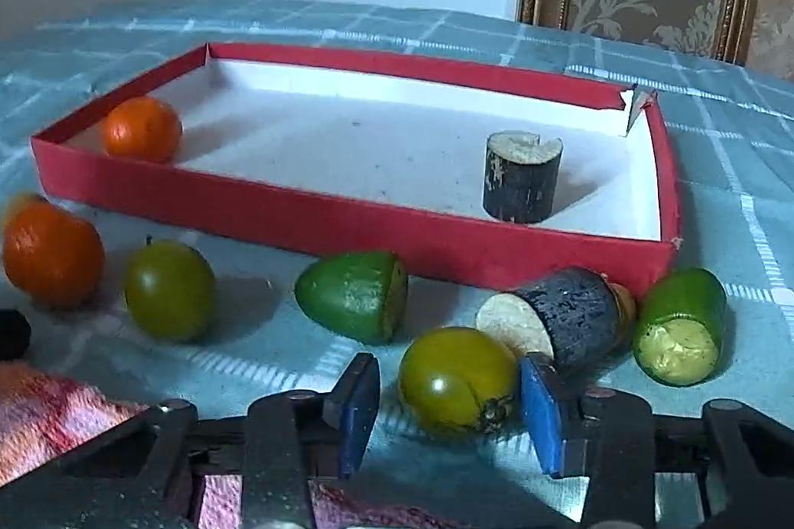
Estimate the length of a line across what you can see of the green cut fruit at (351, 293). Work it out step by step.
Physical size ≈ 2.8 cm
Endpoints: (351, 252), (351, 337)
Size in pixels = 337 - 252 = 85 px
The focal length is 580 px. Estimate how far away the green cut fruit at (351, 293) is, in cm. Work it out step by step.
Distance = focal length × physical size / size in pixels = 580 × 2.8 / 85 = 19.1 cm
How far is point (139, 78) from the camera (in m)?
0.32
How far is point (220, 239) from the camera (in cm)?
24.0
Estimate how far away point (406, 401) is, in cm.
15.7
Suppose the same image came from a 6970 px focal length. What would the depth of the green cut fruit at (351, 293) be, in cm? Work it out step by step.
Distance = focal length × physical size / size in pixels = 6970 × 2.8 / 85 = 229.6 cm
